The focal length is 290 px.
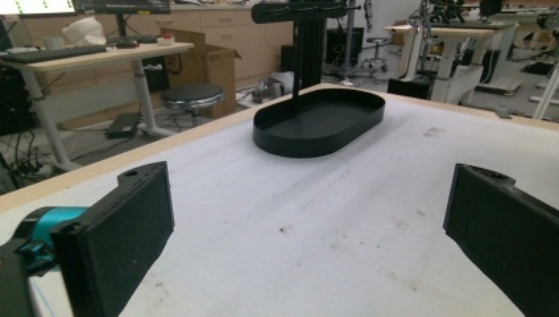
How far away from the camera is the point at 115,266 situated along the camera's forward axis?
0.059m

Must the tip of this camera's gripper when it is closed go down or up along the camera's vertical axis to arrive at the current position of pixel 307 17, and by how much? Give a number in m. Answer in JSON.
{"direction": "up", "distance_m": 0.232}

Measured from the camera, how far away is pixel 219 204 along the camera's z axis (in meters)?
0.315

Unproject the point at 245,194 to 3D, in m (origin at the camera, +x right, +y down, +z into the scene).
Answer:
(-0.039, 0.042, 0.330)

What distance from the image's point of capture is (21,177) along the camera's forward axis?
153.5 centimetres

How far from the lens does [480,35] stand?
5.240 ft

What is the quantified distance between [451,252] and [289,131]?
0.988ft

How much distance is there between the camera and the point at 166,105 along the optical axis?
1.327 m

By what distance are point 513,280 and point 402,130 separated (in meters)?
0.462

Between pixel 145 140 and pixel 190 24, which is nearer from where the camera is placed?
pixel 145 140

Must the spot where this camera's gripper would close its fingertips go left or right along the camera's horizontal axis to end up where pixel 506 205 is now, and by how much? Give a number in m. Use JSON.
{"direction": "right", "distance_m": 0.046}

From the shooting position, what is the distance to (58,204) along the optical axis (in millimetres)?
318

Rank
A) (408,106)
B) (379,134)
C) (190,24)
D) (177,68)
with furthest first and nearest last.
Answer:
(190,24) → (177,68) → (408,106) → (379,134)

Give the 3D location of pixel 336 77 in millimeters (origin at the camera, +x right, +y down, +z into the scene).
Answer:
(684, -973, 3430)

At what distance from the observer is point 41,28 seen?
6.027 ft

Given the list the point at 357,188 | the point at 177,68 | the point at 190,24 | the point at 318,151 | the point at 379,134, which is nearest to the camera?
the point at 357,188

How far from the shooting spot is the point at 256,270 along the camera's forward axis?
0.776ft

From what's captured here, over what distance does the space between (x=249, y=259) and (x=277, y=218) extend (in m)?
0.058

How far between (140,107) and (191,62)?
0.513 meters

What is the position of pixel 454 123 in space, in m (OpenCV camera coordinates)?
(0.321, -0.064, 0.523)

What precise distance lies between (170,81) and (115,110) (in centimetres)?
50.6

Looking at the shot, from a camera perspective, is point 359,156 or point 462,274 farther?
point 359,156

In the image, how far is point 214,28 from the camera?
8.909ft

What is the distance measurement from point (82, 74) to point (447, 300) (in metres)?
2.384

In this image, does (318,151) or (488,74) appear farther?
(488,74)

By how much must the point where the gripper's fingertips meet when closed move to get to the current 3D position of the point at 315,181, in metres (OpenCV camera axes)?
(0.035, 0.021, 0.241)

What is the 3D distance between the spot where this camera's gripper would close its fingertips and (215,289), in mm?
154
